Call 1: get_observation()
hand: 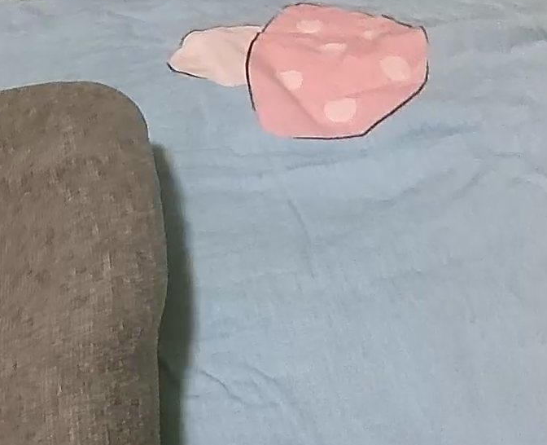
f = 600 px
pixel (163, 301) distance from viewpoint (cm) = 17.7
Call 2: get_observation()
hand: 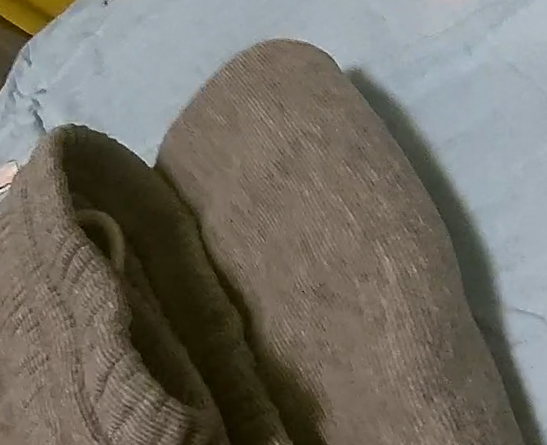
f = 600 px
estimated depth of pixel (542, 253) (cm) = 16.1
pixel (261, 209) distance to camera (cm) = 17.5
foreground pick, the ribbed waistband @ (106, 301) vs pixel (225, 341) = ribbed waistband @ (106, 301)
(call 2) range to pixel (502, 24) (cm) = 20.5
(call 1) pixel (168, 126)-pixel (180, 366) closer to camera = pixel (180, 366)
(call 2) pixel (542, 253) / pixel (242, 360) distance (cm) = 8.9
